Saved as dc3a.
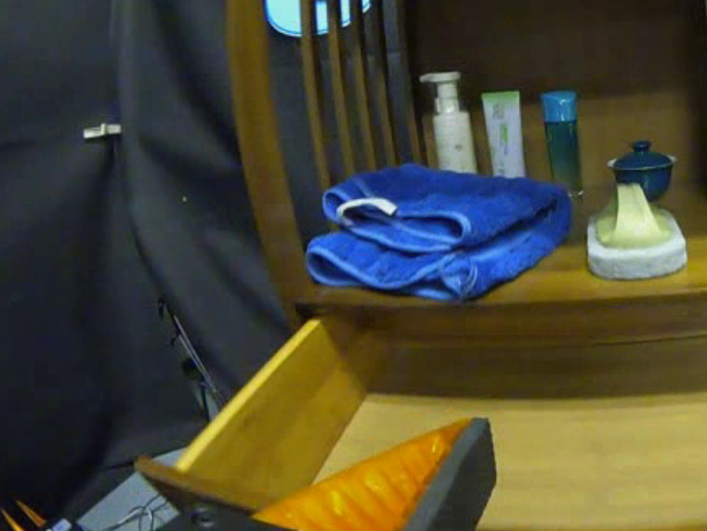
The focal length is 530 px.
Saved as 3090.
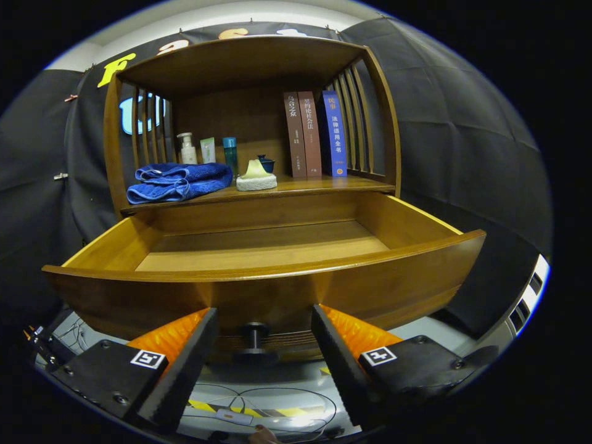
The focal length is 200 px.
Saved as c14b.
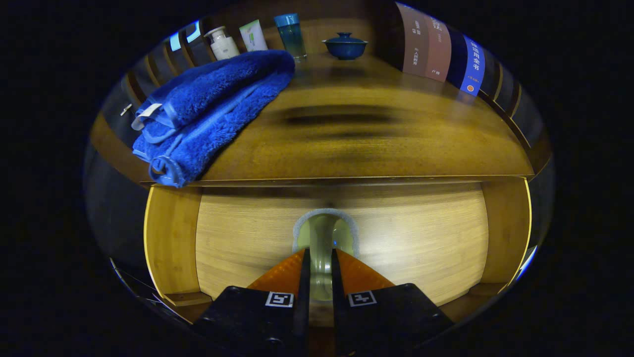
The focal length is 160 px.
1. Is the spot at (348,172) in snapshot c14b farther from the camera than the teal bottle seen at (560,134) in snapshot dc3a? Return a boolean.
False
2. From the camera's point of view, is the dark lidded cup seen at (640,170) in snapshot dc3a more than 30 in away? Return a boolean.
False
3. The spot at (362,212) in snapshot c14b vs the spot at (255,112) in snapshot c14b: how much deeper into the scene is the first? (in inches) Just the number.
3.1
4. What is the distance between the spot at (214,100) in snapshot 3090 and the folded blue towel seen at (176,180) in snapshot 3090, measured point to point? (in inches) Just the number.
17.4
